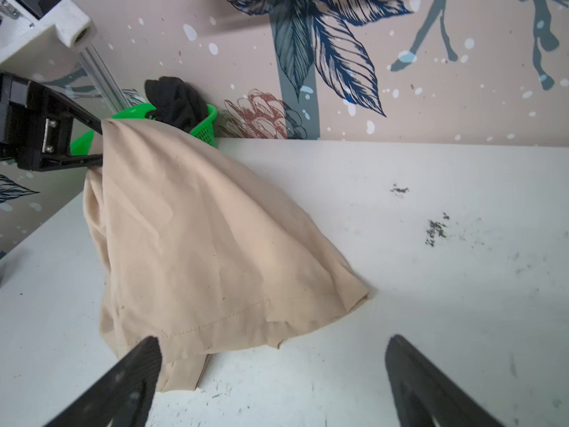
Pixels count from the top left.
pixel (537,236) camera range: 32.8 cm.
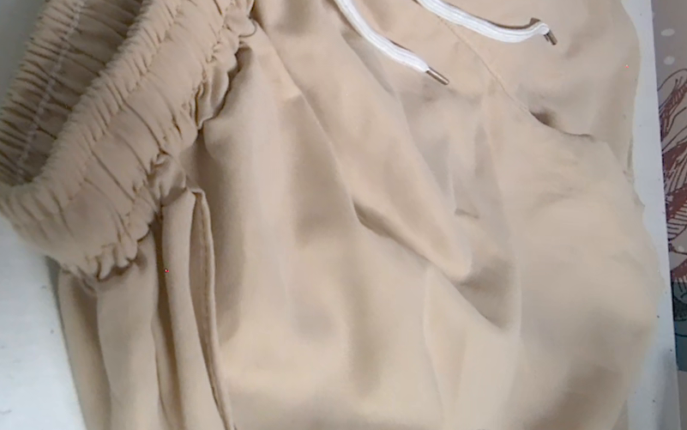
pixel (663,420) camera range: 65.4 cm.
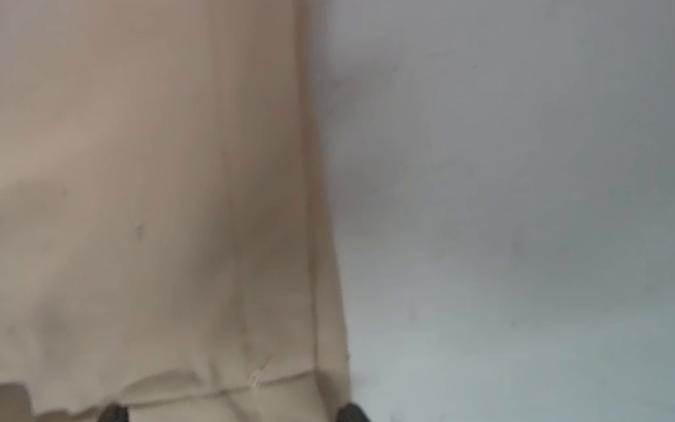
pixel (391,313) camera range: 14.6 cm.
